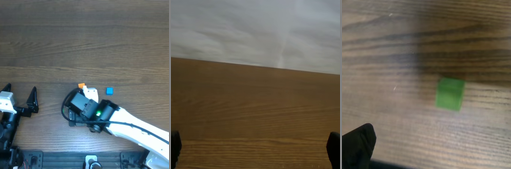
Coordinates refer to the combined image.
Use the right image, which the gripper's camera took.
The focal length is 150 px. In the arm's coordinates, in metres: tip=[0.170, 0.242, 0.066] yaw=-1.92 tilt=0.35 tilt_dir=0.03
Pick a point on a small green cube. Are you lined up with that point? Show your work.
Small green cube: pixel (451, 94)
Spot straight below the gripper: (459, 100)
Error right in the picture ≈ -0.008 m
Error up in the picture ≈ 0.005 m
Picture right, in the arm's axes = (cos(yaw), sin(yaw)) = (cos(-1.92), sin(-1.92)) = (-0.342, -0.940)
Picture up, in the arm's axes = (-sin(yaw), cos(yaw)) = (0.940, -0.342)
Move = error right * picture right + error up * picture up = -0.008 * (-0.342, -0.940) + 0.005 * (0.940, -0.342) = (0.007, 0.006) m
New position = tip + move = (0.170, 0.242) + (0.007, 0.006) = (0.177, 0.248) m
Length of the move = sqrt(0.007^2 + 0.006^2) = 0.009 m
Lined up (within 0.02 m)? 0.009 < 0.02, so yes
